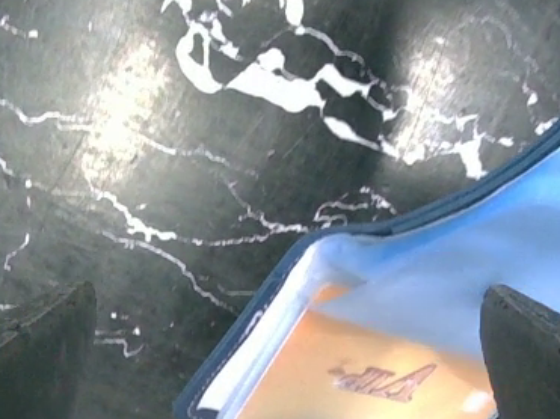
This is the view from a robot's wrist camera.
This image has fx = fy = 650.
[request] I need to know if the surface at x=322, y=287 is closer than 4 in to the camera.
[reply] no
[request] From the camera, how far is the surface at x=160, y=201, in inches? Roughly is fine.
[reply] The camera is 9 in from the surface at x=160, y=201.
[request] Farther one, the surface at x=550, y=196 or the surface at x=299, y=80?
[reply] That would be the surface at x=299, y=80.
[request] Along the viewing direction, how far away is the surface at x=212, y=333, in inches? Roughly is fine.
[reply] I'd estimate 9 in.
